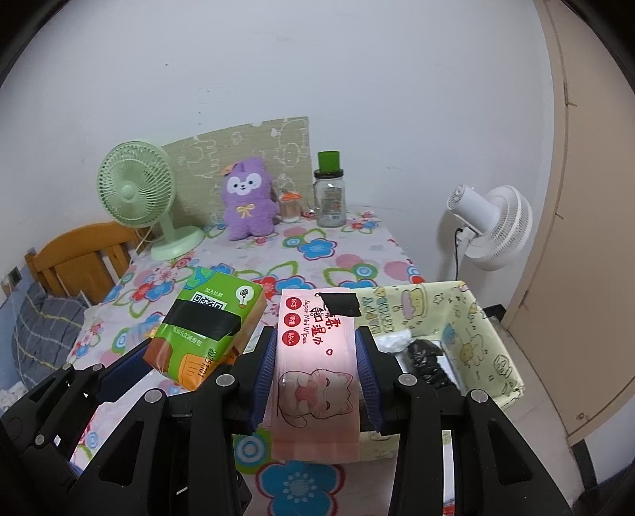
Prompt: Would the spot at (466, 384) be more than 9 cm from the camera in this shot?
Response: Yes

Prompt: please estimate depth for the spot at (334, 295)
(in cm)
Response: Approximately 13.6 cm

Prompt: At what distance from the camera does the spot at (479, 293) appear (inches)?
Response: Approximately 40.6 in

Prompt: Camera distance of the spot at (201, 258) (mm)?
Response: Approximately 541 mm

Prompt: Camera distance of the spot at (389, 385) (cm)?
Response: Approximately 7.6 cm

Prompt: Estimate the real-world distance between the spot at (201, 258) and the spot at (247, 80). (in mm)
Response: Approximately 494 mm

